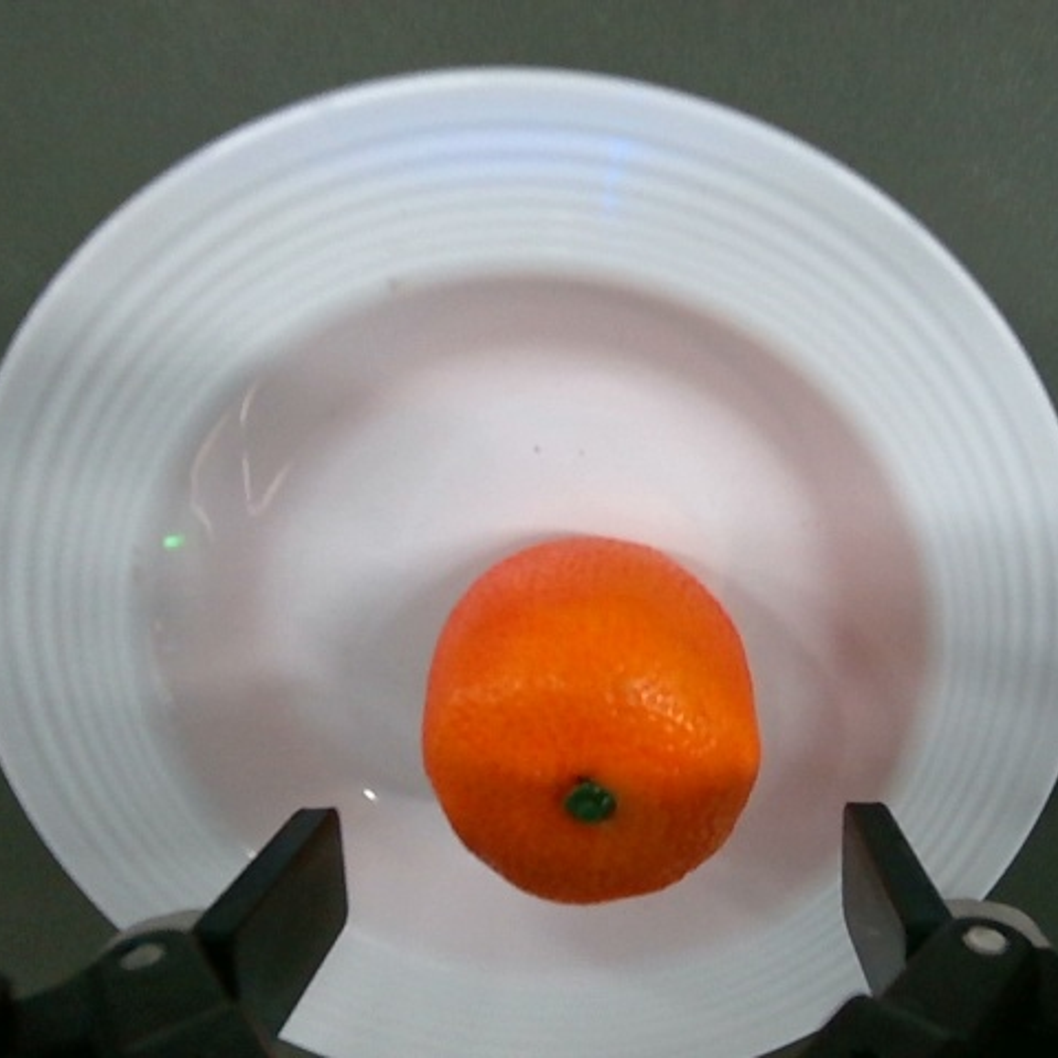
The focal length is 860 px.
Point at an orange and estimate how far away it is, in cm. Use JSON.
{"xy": [594, 715], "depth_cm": 14.3}
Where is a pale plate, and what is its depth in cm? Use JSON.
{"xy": [71, 554], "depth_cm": 16.1}
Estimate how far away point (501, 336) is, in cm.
16.2
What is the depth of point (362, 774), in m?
0.194
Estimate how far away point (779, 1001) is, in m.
0.203
